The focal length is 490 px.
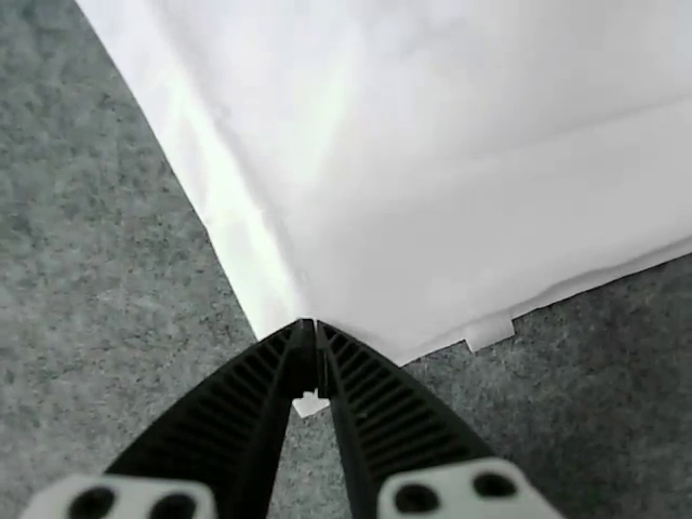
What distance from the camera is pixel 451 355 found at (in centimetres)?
15.5

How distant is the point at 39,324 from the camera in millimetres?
155

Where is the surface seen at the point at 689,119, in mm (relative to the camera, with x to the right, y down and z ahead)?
(100, -38, 138)

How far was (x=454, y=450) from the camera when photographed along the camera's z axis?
3.33 inches

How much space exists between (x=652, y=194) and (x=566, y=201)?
2.5cm

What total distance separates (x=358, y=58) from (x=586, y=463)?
145 mm

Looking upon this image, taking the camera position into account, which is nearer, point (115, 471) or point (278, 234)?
point (115, 471)

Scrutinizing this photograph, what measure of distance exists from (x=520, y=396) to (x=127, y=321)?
0.13 m

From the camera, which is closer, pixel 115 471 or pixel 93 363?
pixel 115 471

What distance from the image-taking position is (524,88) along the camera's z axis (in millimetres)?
136

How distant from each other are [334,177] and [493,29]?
2.29 inches

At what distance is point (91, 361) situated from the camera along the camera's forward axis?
157 millimetres

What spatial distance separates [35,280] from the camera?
5.98 inches

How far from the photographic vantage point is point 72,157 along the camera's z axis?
14.4 cm

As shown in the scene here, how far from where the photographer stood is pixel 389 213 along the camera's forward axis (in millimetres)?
145

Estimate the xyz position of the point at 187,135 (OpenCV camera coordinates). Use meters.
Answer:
(-0.042, -0.034, 0.142)

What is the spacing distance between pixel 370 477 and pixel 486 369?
8.7cm

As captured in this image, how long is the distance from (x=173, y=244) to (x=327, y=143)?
55mm

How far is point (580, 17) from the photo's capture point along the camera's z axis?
0.13m

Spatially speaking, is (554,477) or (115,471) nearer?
(115,471)

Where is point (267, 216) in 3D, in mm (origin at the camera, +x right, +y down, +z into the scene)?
(-19, -11, 146)
